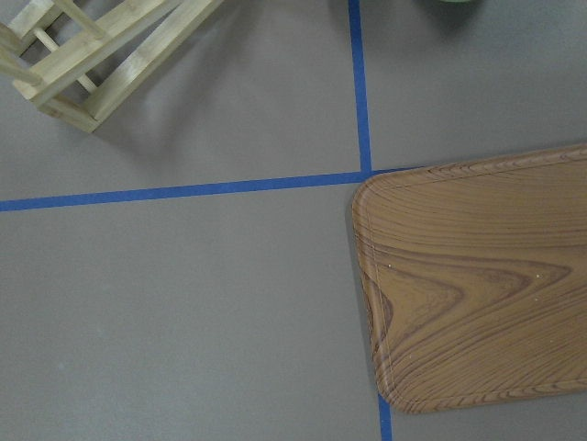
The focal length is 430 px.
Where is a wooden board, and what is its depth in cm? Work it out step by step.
Position in the image: (471, 248)
Edges: (466, 162), (501, 401)
Size in the image = √((501 − 466)² + (401 − 162)²) = 242 px
Actual size ≈ 21.4 cm
Distance from the camera = focal length × actual size / size in the image = 430 × 21.4 / 242 = 38.0 cm
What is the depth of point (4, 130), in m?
0.410
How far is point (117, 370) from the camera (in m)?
0.407
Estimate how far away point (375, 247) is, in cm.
38.3
